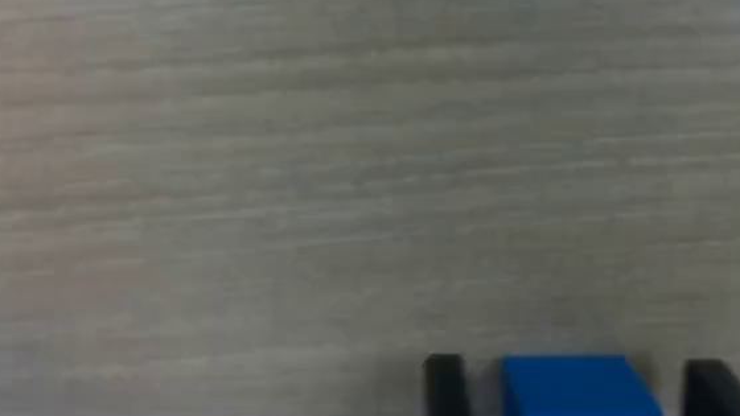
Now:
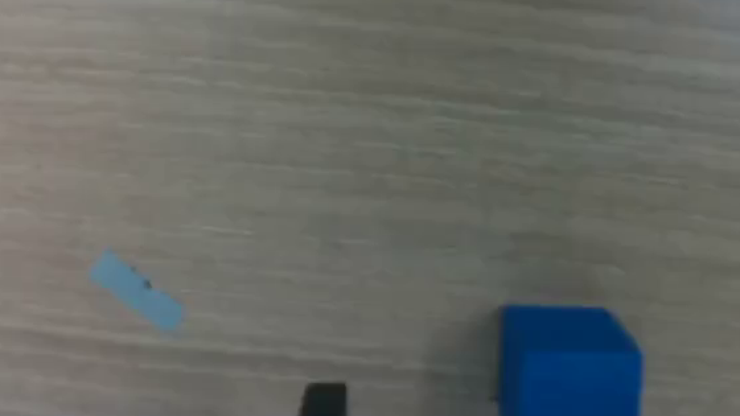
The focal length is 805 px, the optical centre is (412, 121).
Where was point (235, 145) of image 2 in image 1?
[656, 226]
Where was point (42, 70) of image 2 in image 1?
[442, 176]
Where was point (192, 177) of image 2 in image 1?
[612, 267]
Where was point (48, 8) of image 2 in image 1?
[442, 110]
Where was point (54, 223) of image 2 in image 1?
[470, 339]
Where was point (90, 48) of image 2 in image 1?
[490, 145]
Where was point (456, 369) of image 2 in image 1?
out of view
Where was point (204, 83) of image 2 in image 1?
[615, 164]
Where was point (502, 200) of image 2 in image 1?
out of view
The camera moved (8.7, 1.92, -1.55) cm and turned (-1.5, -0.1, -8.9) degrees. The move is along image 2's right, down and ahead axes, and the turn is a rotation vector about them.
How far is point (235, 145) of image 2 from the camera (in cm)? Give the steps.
Same point in image 1: (656, 226)
Lens distortion: small
Corrected for the turn = (656, 226) rotated by (1.5, 0.1, 8.9) degrees = (639, 241)
Shift in x = 639 - 235 = 404 px
Pixels from centre = 639 - 412 = 227 px
Depth = (focal length · move right - pixels from centre · move ahead) / shift = (805 · 8.7 - 227 · (-1.55)) / 404 = (7003.5 - (-351.85)) / 404 = 7355.35 / 404 = 18.2 cm
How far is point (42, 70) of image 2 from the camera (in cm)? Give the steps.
Same point in image 1: (442, 176)
Lens distortion: small
Corrected for the turn = (442, 176) rotated by (1.5, 0.1, 8.9) degrees = (436, 159)
Shift in x = 436 - 42 = 394 px
Pixels from centre = 436 - 412 = 24 px
Depth = (focal length · move right - pixels from centre · move ahead) / shift = (805 · 8.7 - 24 · (-1.55)) / 394 = (7003.5 - (-37.2)) / 394 = 7040.7 / 394 = 17.9 cm
